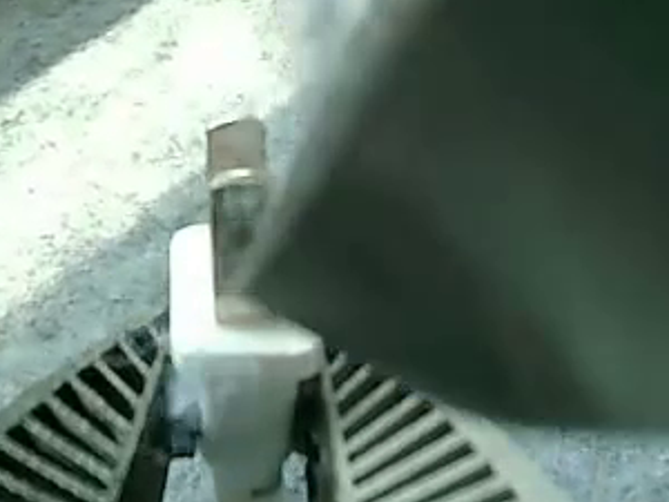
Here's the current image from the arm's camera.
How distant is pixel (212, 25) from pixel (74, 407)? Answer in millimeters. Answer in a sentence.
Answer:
The estimated distance from pixel (212, 25) to pixel (74, 407) is 281 mm.
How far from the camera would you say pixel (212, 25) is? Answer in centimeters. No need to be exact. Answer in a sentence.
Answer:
In camera coordinates, pixel (212, 25) has a depth of 37 cm.
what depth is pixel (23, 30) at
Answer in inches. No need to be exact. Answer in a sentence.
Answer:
The camera sees pixel (23, 30) at a depth of 15 in.
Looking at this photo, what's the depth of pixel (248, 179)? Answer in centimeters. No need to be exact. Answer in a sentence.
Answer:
In this image, the depth of pixel (248, 179) is roughly 11 cm.
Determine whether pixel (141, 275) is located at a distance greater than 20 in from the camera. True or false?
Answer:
False
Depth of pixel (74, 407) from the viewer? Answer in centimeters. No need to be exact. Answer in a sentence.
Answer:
Looking through the camera, pixel (74, 407) is about 11 cm away.
